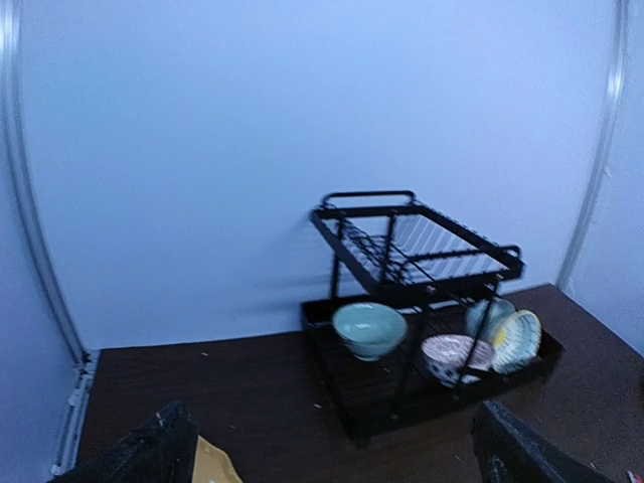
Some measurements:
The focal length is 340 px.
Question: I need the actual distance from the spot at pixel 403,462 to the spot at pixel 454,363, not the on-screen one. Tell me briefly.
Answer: Somewhere around 17.3 centimetres.

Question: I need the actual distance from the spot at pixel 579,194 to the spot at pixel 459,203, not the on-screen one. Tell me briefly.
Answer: Somewhere around 42.8 centimetres.

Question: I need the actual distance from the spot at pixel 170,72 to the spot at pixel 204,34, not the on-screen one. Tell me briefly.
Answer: Somewhere around 7.0 centimetres.

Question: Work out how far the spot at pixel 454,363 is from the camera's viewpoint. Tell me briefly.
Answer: Roughly 48.1 centimetres from the viewpoint.

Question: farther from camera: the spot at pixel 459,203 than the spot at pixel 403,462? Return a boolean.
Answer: True

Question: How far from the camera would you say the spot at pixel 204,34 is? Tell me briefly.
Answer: Depth: 37.2 centimetres.

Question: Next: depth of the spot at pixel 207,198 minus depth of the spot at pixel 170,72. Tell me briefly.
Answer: 9.4 centimetres farther.

